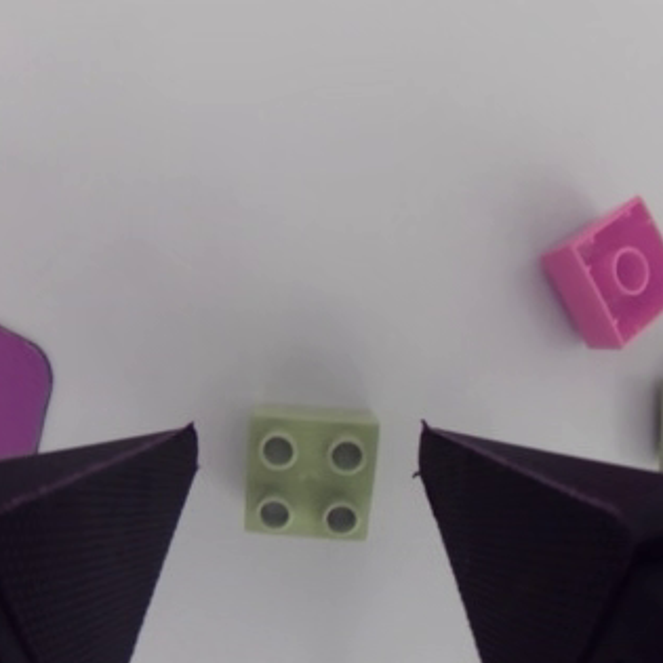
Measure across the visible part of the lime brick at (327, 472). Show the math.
Real size ≈ 3.1 cm
Endpoints: (250, 466), (376, 477)
Apparent size = √((376 − 250)² + (477 − 466)²) = 126 px
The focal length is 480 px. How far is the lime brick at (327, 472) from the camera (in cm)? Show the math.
Distance = focal length × real size ÷ apparent size = 480 × 3.1 ÷ 126 = 11.8 cm
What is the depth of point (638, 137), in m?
0.13
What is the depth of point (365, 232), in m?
0.13
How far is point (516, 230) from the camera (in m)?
0.13
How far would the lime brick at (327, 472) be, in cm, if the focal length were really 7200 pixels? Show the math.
Distance = focal length × real size ÷ apparent size = 7200 × 3.1 ÷ 126 = 177.1 cm
